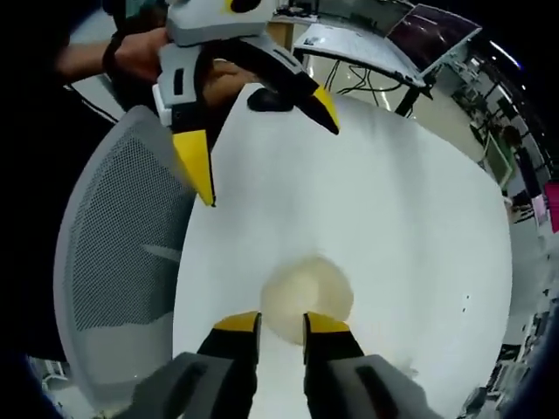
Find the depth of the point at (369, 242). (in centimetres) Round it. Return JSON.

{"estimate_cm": 27}

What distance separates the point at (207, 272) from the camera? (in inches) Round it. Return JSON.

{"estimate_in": 10}

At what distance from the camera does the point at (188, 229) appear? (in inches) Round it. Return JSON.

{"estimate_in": 10}

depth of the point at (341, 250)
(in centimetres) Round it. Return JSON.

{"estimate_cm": 26}

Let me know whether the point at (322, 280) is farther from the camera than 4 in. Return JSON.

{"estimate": true}

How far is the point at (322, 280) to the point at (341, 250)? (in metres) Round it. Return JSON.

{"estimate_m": 0.05}

